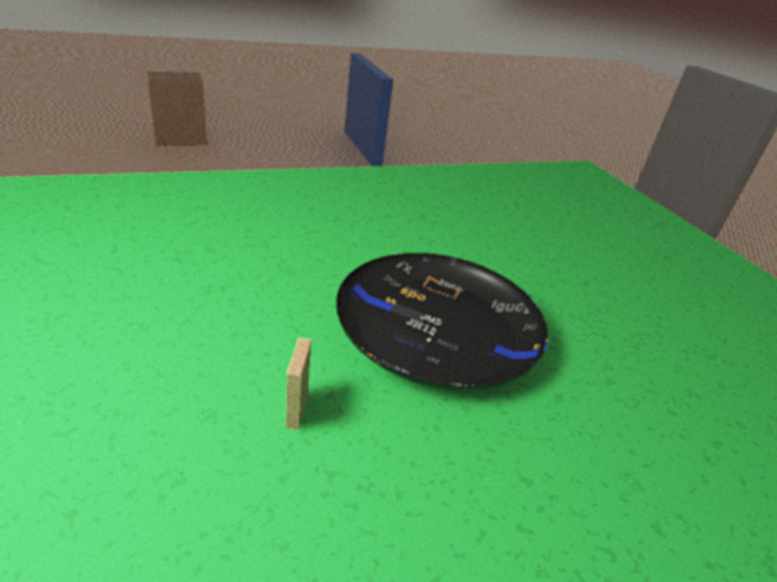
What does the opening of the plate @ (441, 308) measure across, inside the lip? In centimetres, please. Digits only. 19.6
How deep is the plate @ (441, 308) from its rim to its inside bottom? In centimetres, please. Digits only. 2.1
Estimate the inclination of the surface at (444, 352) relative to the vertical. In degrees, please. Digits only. 90
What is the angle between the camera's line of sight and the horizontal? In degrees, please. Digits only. 35
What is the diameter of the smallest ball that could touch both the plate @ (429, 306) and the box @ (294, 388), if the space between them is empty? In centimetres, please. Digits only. 5.0
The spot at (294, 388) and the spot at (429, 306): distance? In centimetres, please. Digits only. 20.6
